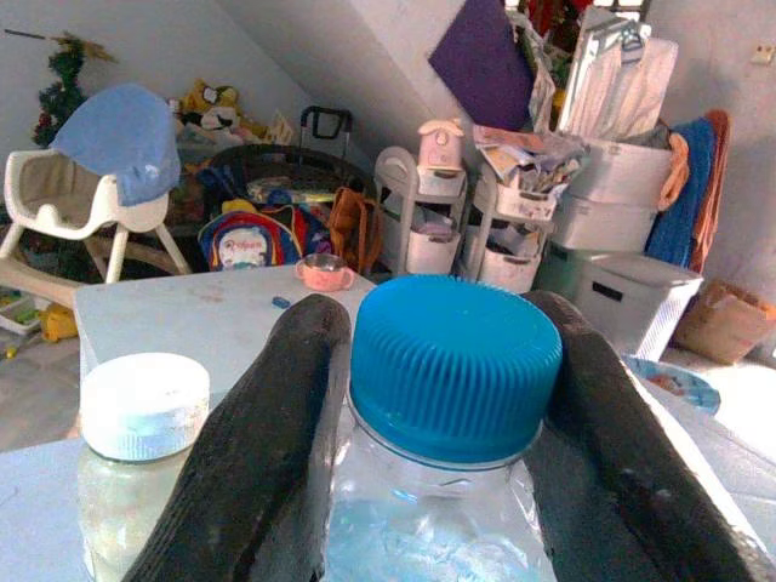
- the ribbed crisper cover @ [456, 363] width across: 3 centimetres.
